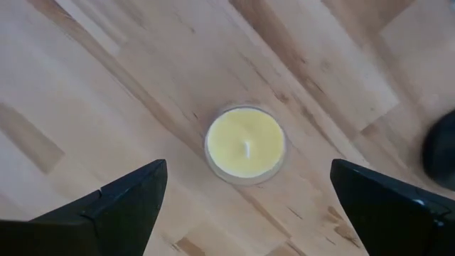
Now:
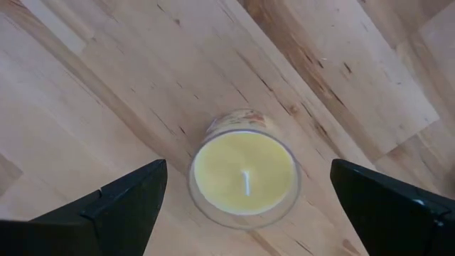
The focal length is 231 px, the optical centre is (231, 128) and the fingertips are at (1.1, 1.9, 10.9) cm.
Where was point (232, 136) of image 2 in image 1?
[236, 113]
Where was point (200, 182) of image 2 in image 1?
[212, 152]
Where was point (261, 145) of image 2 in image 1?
[259, 120]
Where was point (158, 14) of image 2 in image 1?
[178, 24]
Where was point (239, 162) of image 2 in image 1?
[242, 134]
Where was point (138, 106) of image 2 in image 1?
[161, 97]
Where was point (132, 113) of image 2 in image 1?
[156, 103]
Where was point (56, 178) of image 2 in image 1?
[92, 159]
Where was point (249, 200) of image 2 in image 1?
[250, 164]
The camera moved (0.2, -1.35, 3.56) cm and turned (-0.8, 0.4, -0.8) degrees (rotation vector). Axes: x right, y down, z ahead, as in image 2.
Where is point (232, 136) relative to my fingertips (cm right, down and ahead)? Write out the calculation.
Same point in image 1: (236, 113)
Lens distortion: small
With the camera's turn undone = (236, 113) rotated by (0.8, -0.4, 0.8) degrees = (235, 110)
Disparity in y = 110 − 136 = -26 px
Pixels from centre = 110 − 128 = -18 px
Depth = (focal length × move down − pixels from centre × move ahead) / disparity = (231 × (-1.35) − (-18) × 3.56) / (-26) = (-311.85 − (-64.08)) / (-26) = -247.77 / (-26) = 9.5 cm
Right of the camera = (x − centre x) × depth / focal length = (232 − 231) × 9.5 / 231 = 0.0 cm
Down from the camera = (y − centre y) × depth / focal length = (136 − 128) × 9.5 / 231 = 0.3 cm
From the fingertips = (right, down, depth) − fingertips = (0.0, 0.3, 9.5) − (1.1, 1.9, 10.9) = (-1.1, -1.6, -1.4) cm
If I closed now, would that point be between the fingertips? no
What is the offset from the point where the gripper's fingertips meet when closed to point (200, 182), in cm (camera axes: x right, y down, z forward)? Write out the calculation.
Same point in image 1: (212, 152)
Lens distortion: small
With the camera's turn undone = (212, 152) rotated by (0.8, -0.4, 0.8) degrees = (210, 148)
Disparity in y = 148 − 182 = -34 px
Pixels from centre = 148 − 128 = 20 px
Depth = (focal length × move down − pixels from centre × move ahead) / disparity = (231 × (-1.35) − 20 × 3.56) / (-34) = (-311.85 − 71.2) / (-34) = -383.05 / (-34) = 11.3 cm
Right of the camera = (x − centre x) × depth / focal length = (200 − 231) × 11.3 / 231 = -1.5 cm
Down from the camera = (y − centre y) × depth / focal length = (182 − 128) × 11.3 / 231 = 2.6 cm
From the fingertips = (right, down, depth) − fingertips = (-1.5, 2.6, 11.3) − (1.1, 1.9, 10.9) = (-2.6, 0.7, 0.4) cm
If I closed now, would that point be between the fingertips? maybe
